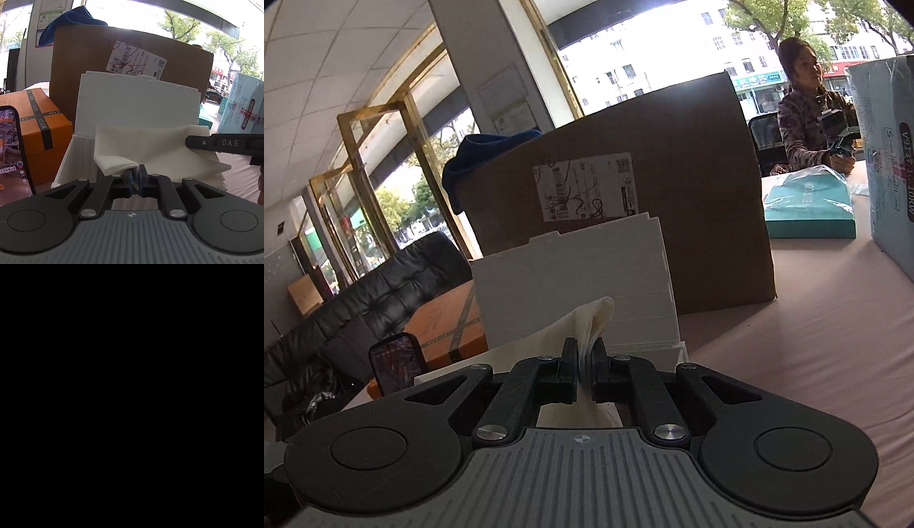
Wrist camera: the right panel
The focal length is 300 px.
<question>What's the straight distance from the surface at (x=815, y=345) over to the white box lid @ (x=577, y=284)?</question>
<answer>26.4 cm</answer>
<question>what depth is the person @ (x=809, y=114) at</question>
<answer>79.5 cm</answer>
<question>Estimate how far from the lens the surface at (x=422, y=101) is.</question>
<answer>272.5 cm</answer>
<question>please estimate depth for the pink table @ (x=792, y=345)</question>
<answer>26.5 cm</answer>
